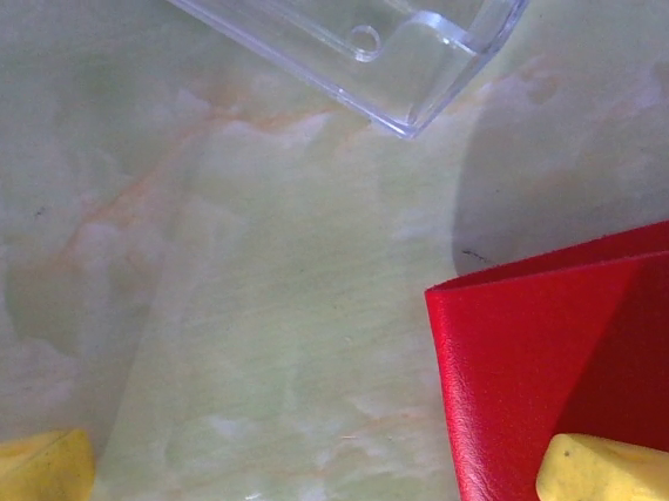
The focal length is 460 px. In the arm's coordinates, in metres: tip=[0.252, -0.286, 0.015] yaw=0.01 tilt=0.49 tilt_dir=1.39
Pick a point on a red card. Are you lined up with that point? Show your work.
Red card: at (563, 340)
Going straight down, the gripper lands at: (318, 419)
Offset right in the picture ≈ 0.045 m
Offset up in the picture ≈ 0.019 m
Picture right, in the arm's axes = (cos(yaw), sin(yaw)) = (cos(0.01), sin(0.01)) = (1.000, 0.010)
Picture up, in the arm's axes = (-sin(yaw), cos(yaw)) = (-0.010, 1.000)
Move = offset right × picture right + offset up × picture up = 0.045 × (1.000, 0.010) + 0.019 × (-0.010, 1.000) = (0.045, 0.019) m
Goal = tip + move = (0.252, -0.286) + (0.045, 0.019) = (0.297, -0.267) m
Distance to move = √(0.045² + 0.019²) = 0.049 m
Lined up (within 0.02 m)? 0.049 ≥ 0.02, so no
